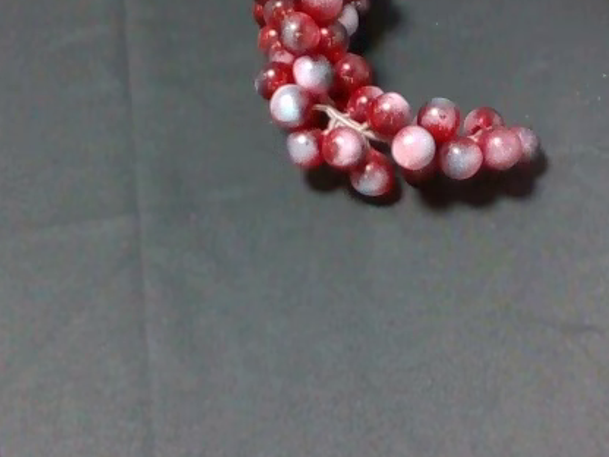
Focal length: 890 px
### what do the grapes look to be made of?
shiny plastic, likely artificial

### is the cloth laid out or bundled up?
laid out mostly flat

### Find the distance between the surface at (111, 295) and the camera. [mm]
373

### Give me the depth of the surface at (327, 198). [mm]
393

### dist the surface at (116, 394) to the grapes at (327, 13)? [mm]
183

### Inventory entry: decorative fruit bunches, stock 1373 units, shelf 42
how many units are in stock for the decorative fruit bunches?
There are 1373 units in stock.

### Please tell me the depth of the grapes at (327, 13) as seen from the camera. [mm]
388

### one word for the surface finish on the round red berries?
glossy

